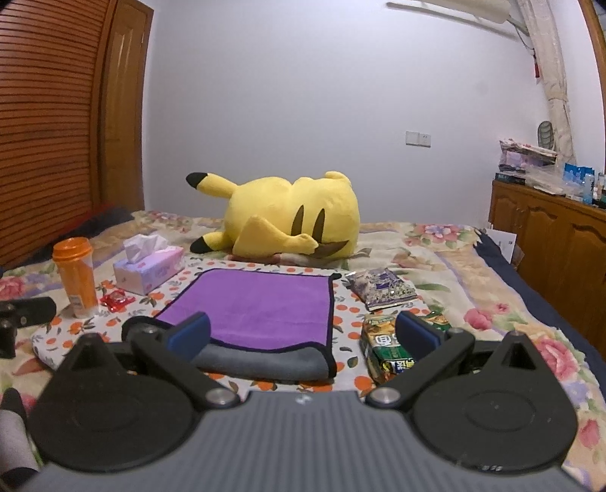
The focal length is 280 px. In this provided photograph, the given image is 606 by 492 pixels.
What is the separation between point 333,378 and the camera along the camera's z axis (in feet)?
1.07

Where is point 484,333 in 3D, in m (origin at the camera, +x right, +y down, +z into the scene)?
(0.341, 0.163, 0.429)

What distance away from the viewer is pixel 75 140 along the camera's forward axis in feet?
2.33

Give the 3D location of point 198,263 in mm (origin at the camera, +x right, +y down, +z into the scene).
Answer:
(-265, 41, 670)

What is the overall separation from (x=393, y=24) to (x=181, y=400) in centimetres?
212.2

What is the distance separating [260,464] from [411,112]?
6.223 feet

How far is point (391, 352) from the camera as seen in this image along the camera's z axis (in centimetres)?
32.1

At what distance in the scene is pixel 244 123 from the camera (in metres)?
1.69

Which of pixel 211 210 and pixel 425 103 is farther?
pixel 211 210

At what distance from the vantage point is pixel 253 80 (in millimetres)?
1593

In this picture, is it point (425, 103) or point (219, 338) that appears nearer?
point (219, 338)

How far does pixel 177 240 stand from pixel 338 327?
26.83 inches

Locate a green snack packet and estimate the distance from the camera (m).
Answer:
(389,348), 0.329 m

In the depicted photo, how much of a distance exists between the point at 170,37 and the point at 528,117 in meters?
2.76

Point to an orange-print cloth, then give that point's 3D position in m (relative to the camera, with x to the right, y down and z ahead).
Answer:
(341, 321), at (0.063, 0.125, 0.457)

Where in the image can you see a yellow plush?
(291, 217)

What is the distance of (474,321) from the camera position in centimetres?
47.3

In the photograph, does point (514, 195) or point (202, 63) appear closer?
point (514, 195)

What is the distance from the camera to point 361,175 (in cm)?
172.2

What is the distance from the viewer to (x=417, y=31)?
4.460ft
